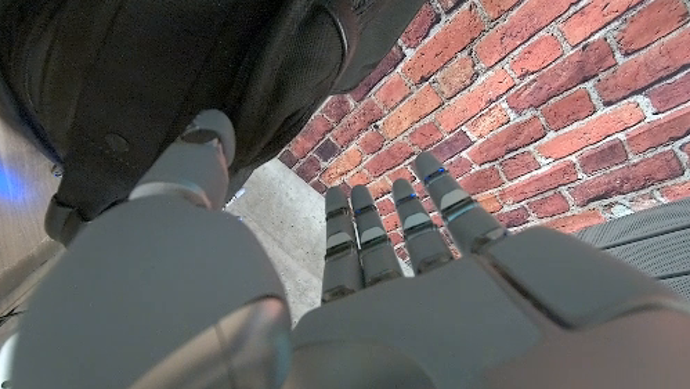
**how much further back is the point at (351, 98) compared to the point at (75, 190)
Give it in centimetres.**
65.7 centimetres

**checking depth order, the point at (291, 80) or the point at (664, 87) nearer the camera?**
The point at (291, 80)

**What distance is the point at (245, 54) from the camera at? Give it in centimetres.**
16.3 centimetres

**What's the depth to the point at (20, 83)? Give it in centimetres.**
15.7 centimetres

